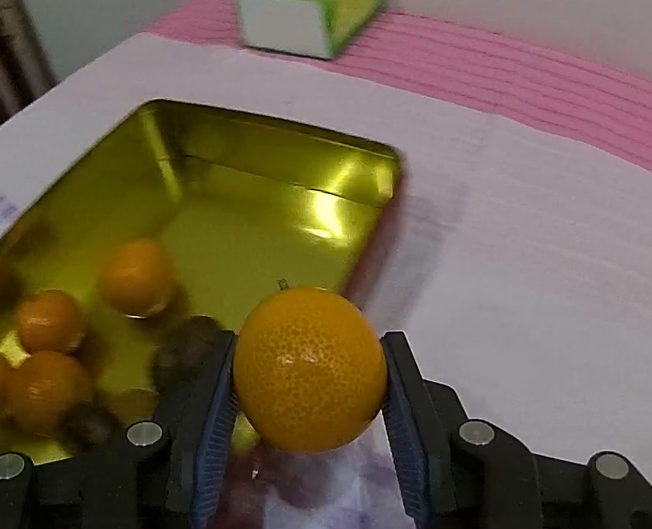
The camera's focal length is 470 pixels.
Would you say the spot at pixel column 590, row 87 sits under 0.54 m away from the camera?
Yep

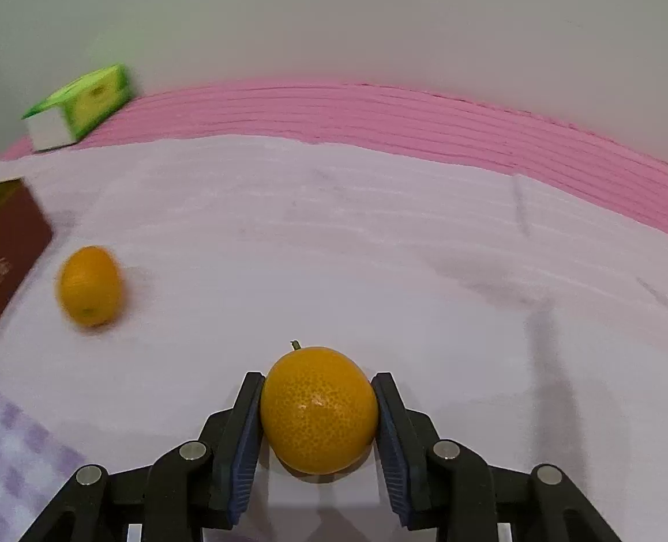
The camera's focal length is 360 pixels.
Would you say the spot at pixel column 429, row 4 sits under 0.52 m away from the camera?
Yep

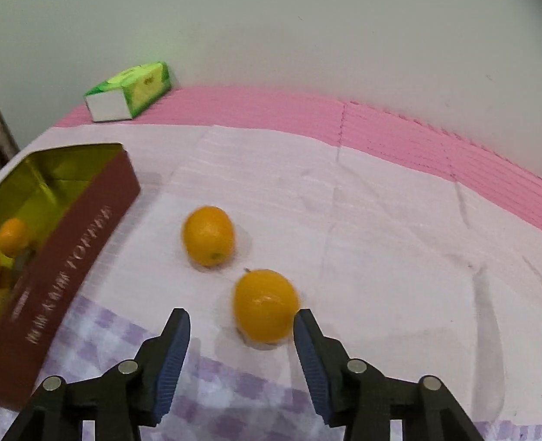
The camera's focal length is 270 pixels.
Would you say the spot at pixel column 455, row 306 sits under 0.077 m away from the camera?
Nope

